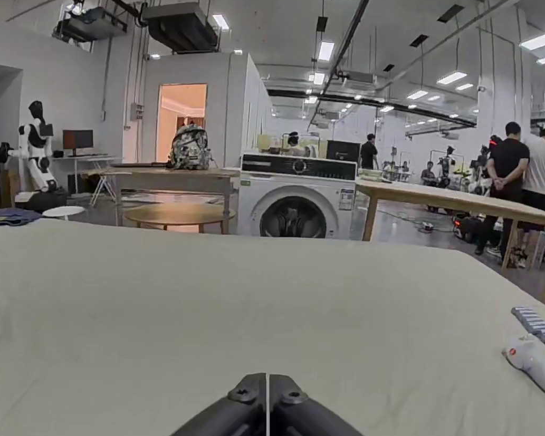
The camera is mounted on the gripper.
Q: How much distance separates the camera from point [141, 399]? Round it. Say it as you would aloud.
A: twenty-nine centimetres
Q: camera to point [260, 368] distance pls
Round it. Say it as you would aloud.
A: thirty-seven centimetres
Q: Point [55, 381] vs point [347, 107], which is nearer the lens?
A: point [55, 381]
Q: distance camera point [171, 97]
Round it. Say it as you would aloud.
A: six hundred sixty-four centimetres
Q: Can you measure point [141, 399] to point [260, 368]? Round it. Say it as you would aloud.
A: sixteen centimetres
